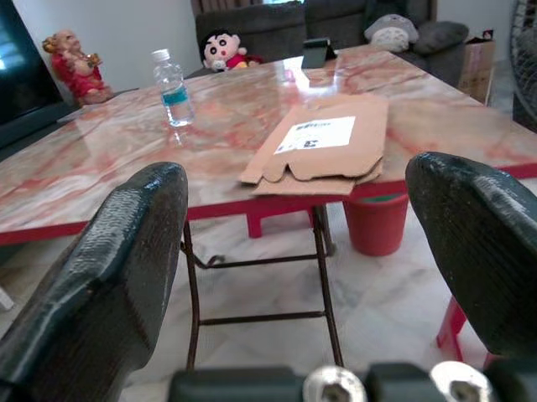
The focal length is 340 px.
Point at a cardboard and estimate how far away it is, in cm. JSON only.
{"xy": [331, 169], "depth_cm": 34.4}
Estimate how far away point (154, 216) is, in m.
0.069
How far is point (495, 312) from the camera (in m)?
0.066
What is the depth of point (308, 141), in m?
0.425
